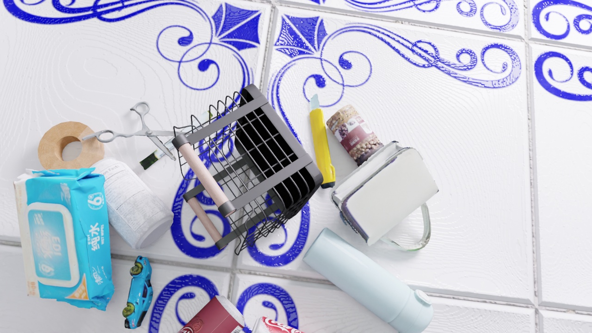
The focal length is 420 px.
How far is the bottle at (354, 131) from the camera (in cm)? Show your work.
Edge pixels: (336, 111), (370, 156)
Real size across the view ≈ 9.5 cm
Size in the image = √((370 - 336)² + (156 - 111)²) = 56 px
Distance = focal length × real size / size in the image = 420 × 9.5 / 56 = 71.2 cm
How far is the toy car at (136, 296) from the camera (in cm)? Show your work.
Edge pixels: (146, 257), (133, 329)
Real size across the view ≈ 10.9 cm
Size in the image = √((146 - 133)² + (329 - 257)²) = 73 px
Distance = focal length × real size / size in the image = 420 × 10.9 / 73 = 62.7 cm
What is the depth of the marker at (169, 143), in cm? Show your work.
Edge pixels: (143, 168), (211, 115)
Real size across the view ≈ 14.6 cm
Size in the image = √((211 - 143)² + (168 - 115)²) = 86 px
Distance = focal length × real size / size in the image = 420 × 14.6 / 86 = 71.3 cm
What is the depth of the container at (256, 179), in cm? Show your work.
Edge pixels: (210, 105), (288, 219)
Real size across the view ≈ 19.5 cm
Size in the image = √((288 - 210)² + (219 - 105)²) = 138 px
Distance = focal length × real size / size in the image = 420 × 19.5 / 138 = 59.3 cm
